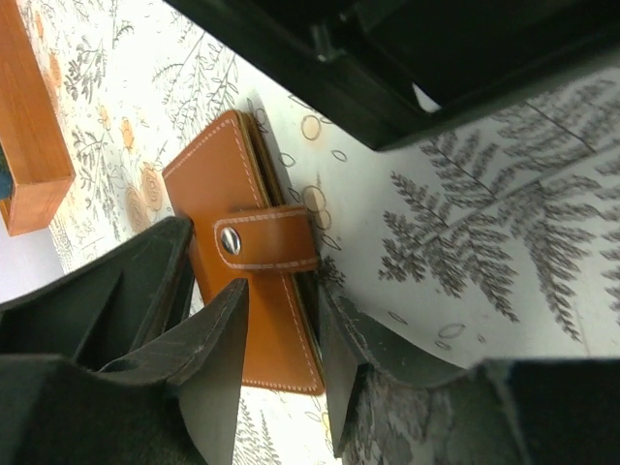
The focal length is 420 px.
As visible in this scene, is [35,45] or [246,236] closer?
[246,236]

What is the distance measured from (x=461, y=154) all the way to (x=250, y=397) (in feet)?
0.582

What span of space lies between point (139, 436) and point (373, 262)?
0.093 meters

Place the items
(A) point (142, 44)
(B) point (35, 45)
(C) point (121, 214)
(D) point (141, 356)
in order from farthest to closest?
1. (B) point (35, 45)
2. (C) point (121, 214)
3. (A) point (142, 44)
4. (D) point (141, 356)

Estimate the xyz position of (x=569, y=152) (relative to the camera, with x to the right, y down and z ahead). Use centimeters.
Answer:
(5.1, -1.6, 8.6)

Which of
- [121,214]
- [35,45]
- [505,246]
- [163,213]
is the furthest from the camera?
[35,45]

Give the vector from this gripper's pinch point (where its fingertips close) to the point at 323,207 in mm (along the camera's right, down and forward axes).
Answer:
(14, -28, -6)

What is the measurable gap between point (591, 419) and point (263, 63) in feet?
0.193

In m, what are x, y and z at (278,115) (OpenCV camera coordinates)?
(-0.011, -0.041, 0.146)

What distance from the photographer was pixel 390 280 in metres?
0.129

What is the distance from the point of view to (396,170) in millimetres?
117

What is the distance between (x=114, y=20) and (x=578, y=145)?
233 millimetres

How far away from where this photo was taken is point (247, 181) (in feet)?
0.491

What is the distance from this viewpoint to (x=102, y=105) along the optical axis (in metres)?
0.271

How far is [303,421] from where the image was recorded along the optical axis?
0.191 metres

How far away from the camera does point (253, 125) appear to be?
0.503ft

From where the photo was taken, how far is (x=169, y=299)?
177mm

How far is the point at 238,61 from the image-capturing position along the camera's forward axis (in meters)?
0.154

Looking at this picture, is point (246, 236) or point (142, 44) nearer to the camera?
point (246, 236)

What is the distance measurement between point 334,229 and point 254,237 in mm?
29

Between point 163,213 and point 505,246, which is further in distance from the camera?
point 163,213

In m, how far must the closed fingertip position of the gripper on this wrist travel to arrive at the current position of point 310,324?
0.018

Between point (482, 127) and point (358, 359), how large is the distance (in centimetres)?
5.9

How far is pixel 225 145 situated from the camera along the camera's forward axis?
0.154 meters

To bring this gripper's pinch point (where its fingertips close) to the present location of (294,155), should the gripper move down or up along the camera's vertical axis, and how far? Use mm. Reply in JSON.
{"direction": "up", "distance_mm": 47}

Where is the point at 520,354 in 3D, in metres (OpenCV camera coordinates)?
(0.052, 0.030, 0.105)

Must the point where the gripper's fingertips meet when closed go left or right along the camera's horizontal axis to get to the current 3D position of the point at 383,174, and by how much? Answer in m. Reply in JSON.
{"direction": "right", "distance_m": 0.030}
